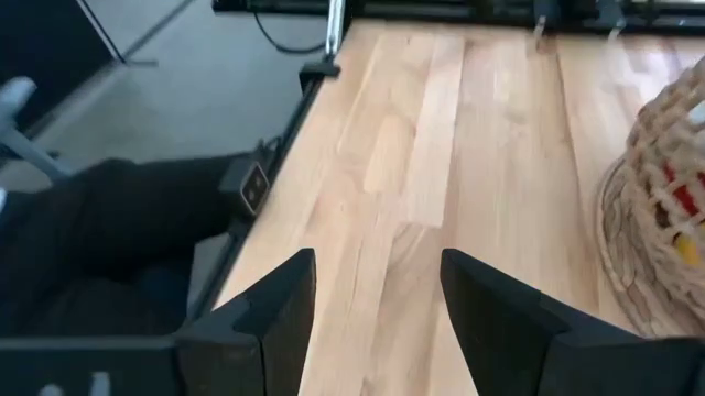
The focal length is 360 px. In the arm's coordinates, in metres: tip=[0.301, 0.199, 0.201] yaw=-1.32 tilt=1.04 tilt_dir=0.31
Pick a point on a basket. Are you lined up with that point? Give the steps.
Basket: at (652, 188)
Going straight down, the gripper lands: below the picture
Offset right in the picture: about 0.200 m
Offset up in the picture: about 0.117 m
Picture right, in the arm's axes = (cos(yaw), sin(yaw)) = (cos(-1.32), sin(-1.32)) = (0.248, -0.969)
Picture up, in the arm's axes = (-sin(yaw), cos(yaw)) = (0.969, 0.248)
Move = offset right * picture right + offset up * picture up = 0.200 * (0.248, -0.969) + 0.117 * (0.969, 0.248) = (0.163, -0.165) m
New position = tip + move = (0.301, 0.199) + (0.163, -0.165) = (0.464, 0.034) m
Distance to move = sqrt(0.163^2 + (-0.165)^2) = 0.232 m
Lined up (within 0.02 m)? 0.232 >= 0.02, so no
